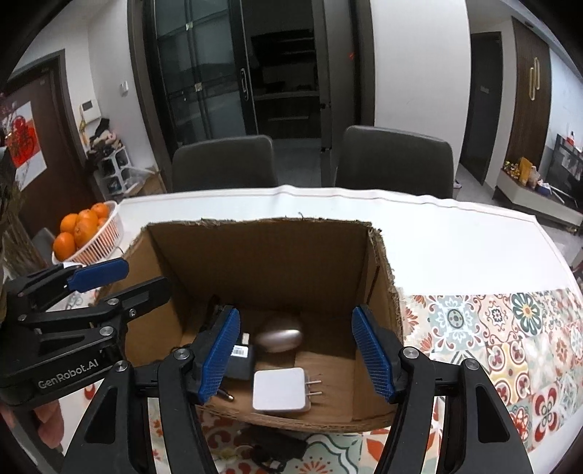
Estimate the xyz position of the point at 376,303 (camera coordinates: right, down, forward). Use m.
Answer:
(0.061, 0.038, 0.156)

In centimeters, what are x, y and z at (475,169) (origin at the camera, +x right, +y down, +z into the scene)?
(241.4, -109.2, 212.6)

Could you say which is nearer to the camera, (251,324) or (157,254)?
(157,254)

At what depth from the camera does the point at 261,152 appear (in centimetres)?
56.0

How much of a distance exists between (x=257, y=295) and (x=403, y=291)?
0.205 m

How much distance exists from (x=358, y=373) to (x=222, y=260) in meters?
0.181

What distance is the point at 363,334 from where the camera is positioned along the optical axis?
9.4 cm

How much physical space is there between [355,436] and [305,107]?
3.244 m

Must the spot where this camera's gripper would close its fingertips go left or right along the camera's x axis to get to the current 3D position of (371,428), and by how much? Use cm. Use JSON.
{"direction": "right", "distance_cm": 3.5}

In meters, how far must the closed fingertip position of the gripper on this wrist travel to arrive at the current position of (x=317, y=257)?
0.083

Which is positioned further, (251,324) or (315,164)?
(315,164)

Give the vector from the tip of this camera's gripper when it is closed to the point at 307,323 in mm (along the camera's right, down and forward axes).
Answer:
(14, 51, 134)

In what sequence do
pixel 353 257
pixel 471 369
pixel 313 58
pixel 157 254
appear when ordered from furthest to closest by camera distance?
pixel 313 58, pixel 157 254, pixel 353 257, pixel 471 369

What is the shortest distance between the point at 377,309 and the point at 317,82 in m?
3.322

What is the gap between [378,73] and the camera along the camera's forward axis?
2.745 ft

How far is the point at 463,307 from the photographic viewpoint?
10.15 inches

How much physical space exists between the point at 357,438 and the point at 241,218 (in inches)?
16.99

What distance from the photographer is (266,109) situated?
2690 mm

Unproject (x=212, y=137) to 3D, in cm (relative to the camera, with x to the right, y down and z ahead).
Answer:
(-58.2, -80.3, 136.9)

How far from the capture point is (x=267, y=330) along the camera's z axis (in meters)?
0.235

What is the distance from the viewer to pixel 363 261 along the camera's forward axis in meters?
0.198

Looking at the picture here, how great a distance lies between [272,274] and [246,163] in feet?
1.487

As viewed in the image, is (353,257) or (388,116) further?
(388,116)

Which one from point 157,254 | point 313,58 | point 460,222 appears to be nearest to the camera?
point 157,254

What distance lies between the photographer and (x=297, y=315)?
0.260 meters

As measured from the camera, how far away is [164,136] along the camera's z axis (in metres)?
1.348

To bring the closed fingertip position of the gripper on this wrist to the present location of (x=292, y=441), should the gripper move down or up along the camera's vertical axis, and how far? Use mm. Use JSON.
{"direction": "down", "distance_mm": 140}
